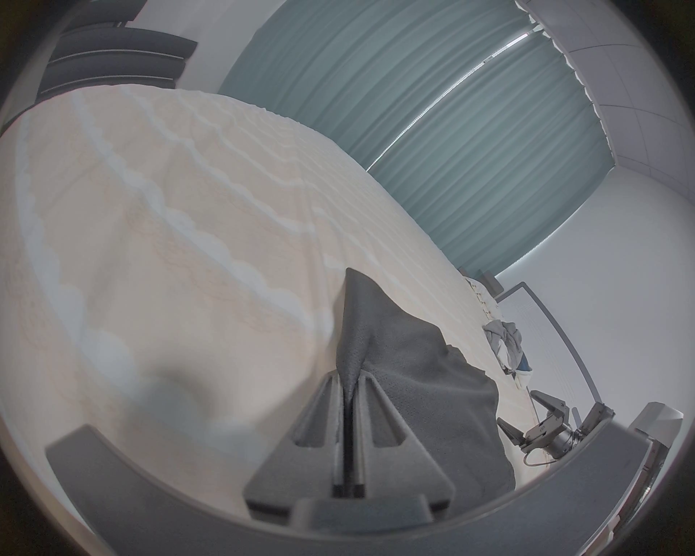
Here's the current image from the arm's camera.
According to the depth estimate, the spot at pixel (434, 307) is 33.4 centimeters from the camera.
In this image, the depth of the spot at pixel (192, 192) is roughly 9.9 centimeters.
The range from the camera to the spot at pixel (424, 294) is 33.3 centimeters.
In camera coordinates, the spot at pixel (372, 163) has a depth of 137.1 centimeters.
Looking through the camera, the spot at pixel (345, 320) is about 13.4 centimeters away.
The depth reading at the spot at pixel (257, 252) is 11.3 centimeters.
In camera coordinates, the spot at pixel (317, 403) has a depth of 6.3 centimeters.
